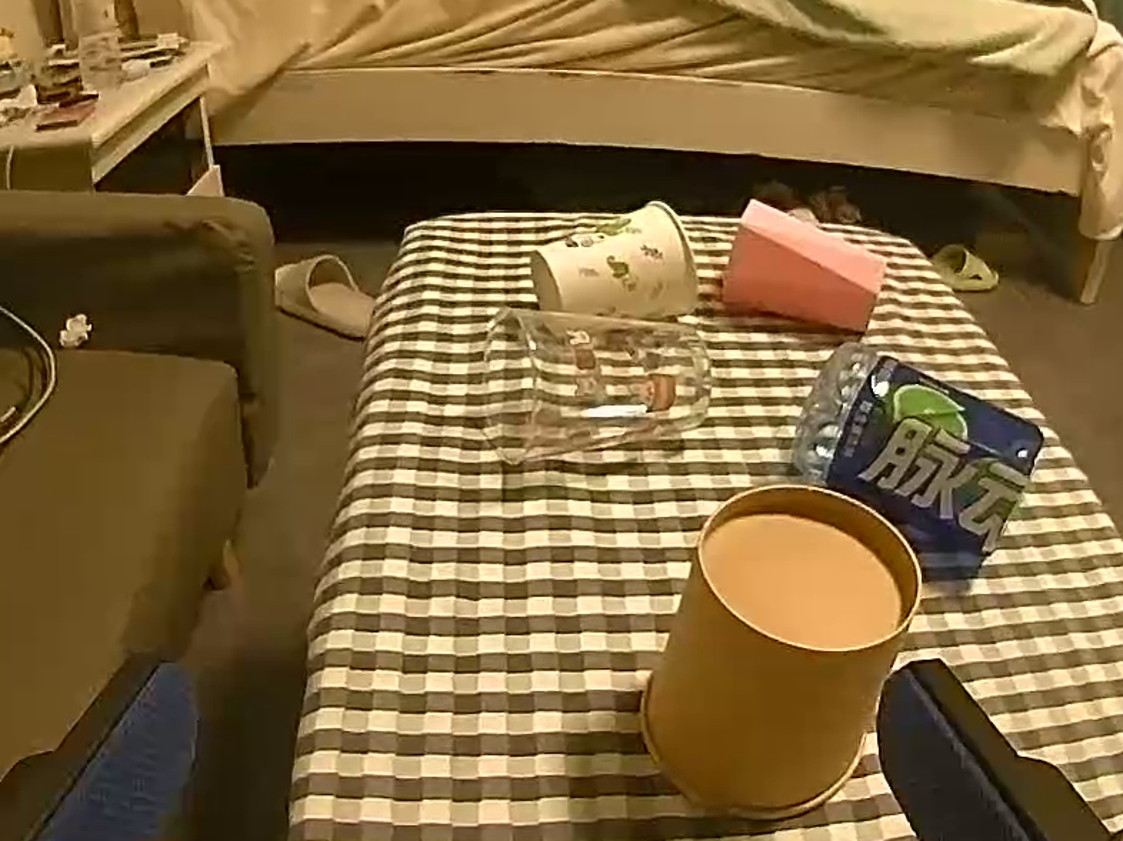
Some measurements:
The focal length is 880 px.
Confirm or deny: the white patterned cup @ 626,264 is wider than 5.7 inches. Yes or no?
no
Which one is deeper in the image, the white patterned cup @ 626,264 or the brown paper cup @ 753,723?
the white patterned cup
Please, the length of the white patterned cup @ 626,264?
3.7 inches
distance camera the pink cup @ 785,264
20.5 inches
